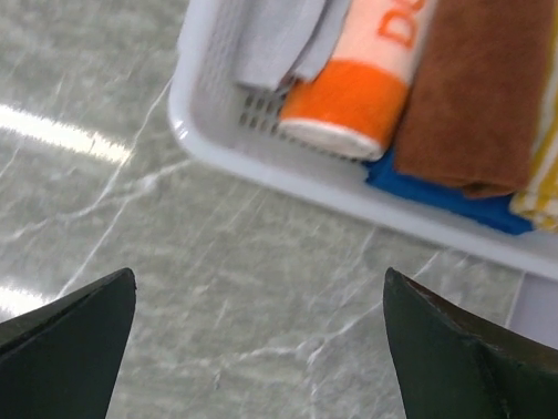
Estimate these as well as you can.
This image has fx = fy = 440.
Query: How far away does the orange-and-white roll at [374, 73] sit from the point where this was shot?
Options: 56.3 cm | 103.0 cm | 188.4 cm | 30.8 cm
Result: 30.8 cm
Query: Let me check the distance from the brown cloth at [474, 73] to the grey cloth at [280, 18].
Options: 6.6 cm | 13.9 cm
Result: 13.9 cm
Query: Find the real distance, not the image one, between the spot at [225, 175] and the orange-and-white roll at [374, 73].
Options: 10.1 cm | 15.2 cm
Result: 15.2 cm
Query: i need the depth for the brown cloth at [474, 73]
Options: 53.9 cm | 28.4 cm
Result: 28.4 cm
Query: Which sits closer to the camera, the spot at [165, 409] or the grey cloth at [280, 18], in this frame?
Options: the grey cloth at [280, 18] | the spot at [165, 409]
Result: the grey cloth at [280, 18]
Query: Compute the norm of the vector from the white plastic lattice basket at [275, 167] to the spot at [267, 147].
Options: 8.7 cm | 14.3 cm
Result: 8.7 cm
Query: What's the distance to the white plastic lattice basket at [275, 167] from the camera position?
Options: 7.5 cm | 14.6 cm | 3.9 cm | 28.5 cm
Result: 28.5 cm
